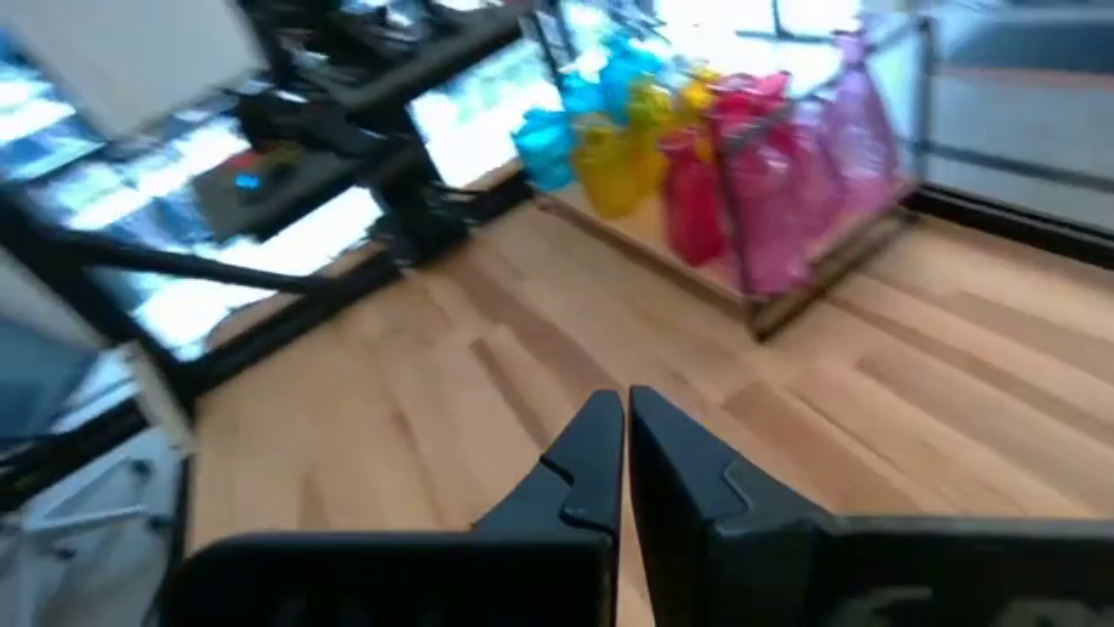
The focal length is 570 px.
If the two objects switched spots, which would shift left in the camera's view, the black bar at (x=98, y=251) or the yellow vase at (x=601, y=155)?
the yellow vase

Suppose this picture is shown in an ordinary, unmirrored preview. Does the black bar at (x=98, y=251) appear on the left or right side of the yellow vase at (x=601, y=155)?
left

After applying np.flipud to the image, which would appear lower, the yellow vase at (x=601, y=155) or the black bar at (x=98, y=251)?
the yellow vase

